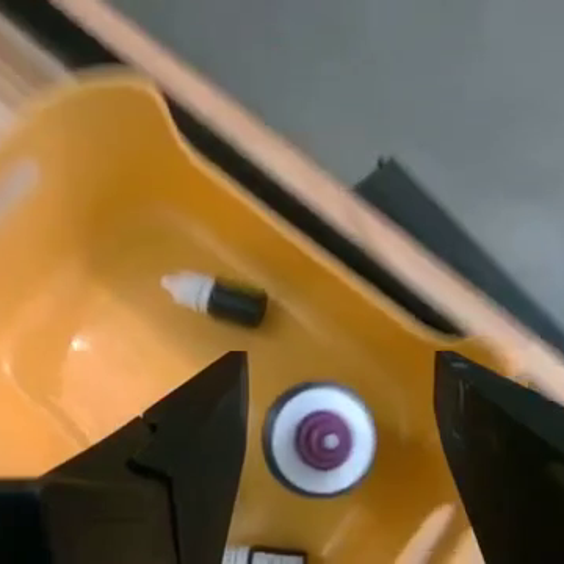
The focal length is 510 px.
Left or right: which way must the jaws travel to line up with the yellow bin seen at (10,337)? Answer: Left for the yellow bin.
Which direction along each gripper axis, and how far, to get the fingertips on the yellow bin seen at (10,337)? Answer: Go 143 mm to the left, 49 mm down and 111 mm forward.
